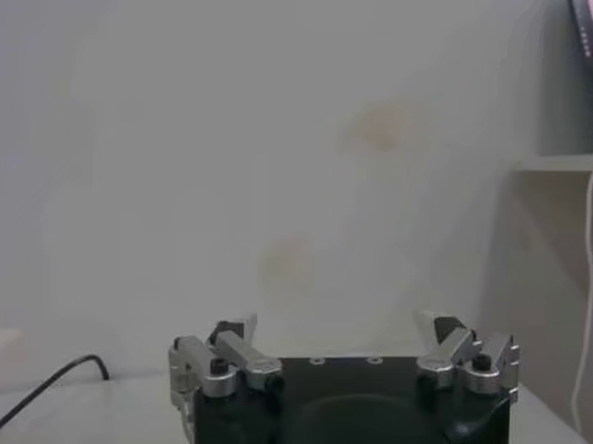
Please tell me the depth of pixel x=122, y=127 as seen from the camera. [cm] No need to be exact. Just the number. 54
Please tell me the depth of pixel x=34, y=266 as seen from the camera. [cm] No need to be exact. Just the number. 55
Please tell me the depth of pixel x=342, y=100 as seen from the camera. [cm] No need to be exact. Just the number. 55
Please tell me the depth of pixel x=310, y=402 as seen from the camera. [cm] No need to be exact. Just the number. 14
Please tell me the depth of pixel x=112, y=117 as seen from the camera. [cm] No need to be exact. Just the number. 53
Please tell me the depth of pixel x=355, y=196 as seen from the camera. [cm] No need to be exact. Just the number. 56
